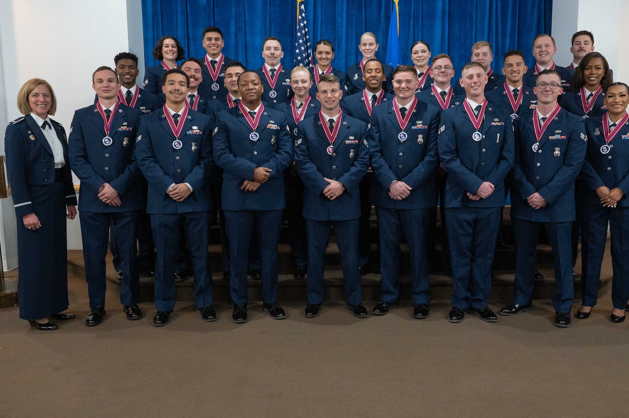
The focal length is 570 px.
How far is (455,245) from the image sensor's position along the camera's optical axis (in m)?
3.78

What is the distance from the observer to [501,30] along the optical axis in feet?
19.2

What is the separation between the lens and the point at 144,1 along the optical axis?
19.2 ft

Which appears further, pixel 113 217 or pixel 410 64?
pixel 410 64

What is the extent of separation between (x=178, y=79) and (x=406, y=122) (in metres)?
1.53

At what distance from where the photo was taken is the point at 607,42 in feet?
16.7

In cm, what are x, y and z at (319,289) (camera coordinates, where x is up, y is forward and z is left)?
(-56, 395, -4)

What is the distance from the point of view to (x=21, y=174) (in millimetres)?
3652

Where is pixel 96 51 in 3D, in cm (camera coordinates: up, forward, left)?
(145, 530, 200)

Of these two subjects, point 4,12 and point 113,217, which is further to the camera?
point 4,12

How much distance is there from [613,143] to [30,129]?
12.3 ft

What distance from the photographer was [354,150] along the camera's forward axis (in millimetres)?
3798

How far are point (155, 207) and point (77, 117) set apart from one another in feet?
2.55

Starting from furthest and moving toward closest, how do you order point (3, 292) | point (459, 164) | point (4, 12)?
point (4, 12) → point (3, 292) → point (459, 164)

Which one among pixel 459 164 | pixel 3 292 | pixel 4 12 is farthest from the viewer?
pixel 4 12

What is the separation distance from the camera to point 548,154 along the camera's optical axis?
3.61 m

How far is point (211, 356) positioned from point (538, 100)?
2610 mm

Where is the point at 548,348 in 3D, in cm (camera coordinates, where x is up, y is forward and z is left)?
(-83, 330, -139)

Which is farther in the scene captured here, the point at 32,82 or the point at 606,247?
the point at 606,247

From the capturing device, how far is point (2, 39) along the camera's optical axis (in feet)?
17.3

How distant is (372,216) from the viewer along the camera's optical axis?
532cm

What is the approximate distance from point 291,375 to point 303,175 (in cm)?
133

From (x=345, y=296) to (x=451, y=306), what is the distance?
2.46 feet
